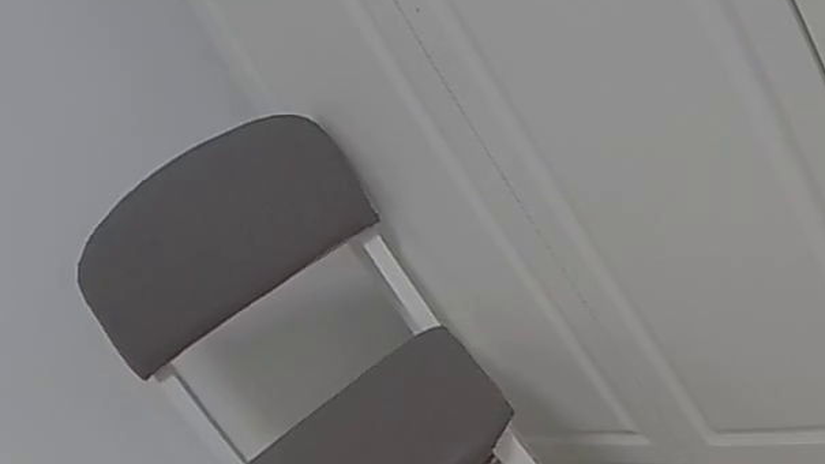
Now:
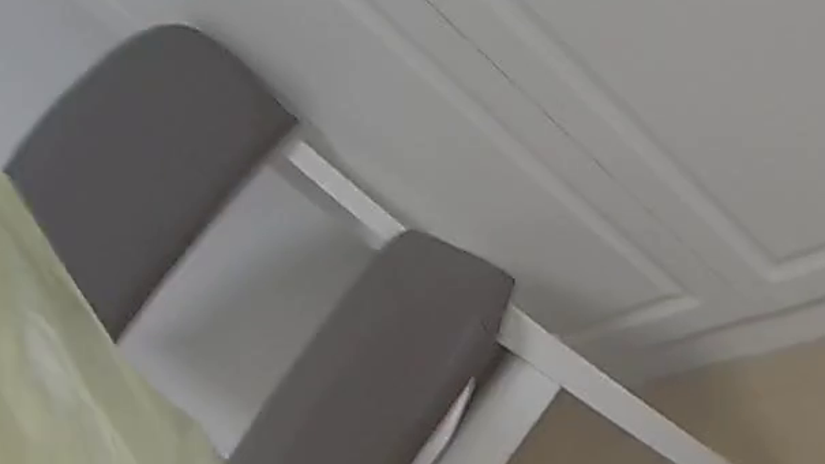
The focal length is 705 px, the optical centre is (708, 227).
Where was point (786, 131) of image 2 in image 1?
[738, 344]
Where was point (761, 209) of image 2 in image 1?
[710, 391]
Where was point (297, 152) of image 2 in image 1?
[371, 242]
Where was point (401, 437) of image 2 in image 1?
out of view
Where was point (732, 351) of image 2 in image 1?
out of view
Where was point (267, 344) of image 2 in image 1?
[292, 369]
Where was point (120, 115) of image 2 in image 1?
[241, 176]
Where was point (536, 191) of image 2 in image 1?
[545, 327]
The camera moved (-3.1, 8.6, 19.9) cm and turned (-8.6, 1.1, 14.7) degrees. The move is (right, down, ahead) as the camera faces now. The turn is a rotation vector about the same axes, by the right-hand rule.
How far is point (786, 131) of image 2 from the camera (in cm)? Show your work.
Same point in image 1: (738, 344)
Lens distortion: small
Without the rotation = (738, 344) rotated by (8.6, -1.1, -14.7) degrees = (739, 229)
Shift in y = 229 − 131 = 98 px
Pixels from centre = 229 − 227 = 2 px
Depth = (focal length × move down − pixels from centre × move ahead) / shift = (705 × 8.6 − 2 × 19.9) / 98 = (6063 − 39.8) / 98 = 6023.2 / 98 = 61.5 cm
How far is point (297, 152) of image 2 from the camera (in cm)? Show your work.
Same point in image 1: (371, 242)
Lens distortion: too large to triangulate
Depth ≈ 68.9 cm
